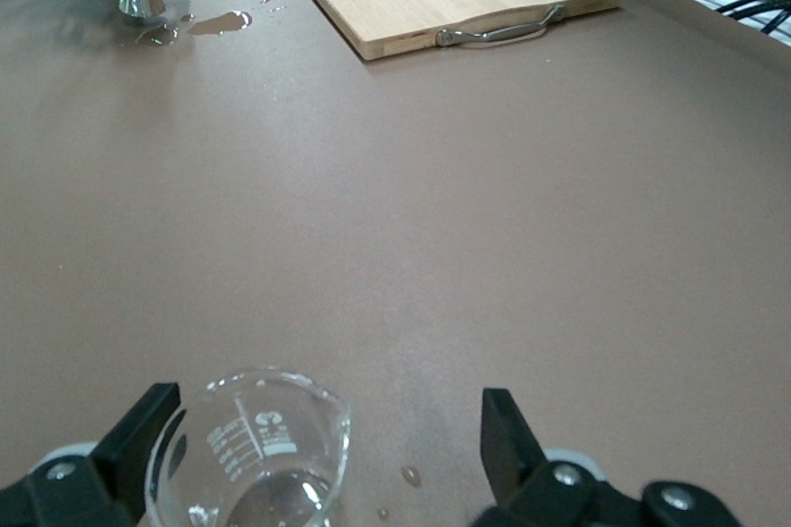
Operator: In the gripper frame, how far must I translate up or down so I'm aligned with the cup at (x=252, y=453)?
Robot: 26mm down
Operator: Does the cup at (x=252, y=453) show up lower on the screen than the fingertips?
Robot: yes
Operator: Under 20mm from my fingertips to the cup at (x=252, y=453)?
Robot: no
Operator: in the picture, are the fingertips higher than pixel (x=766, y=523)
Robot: yes
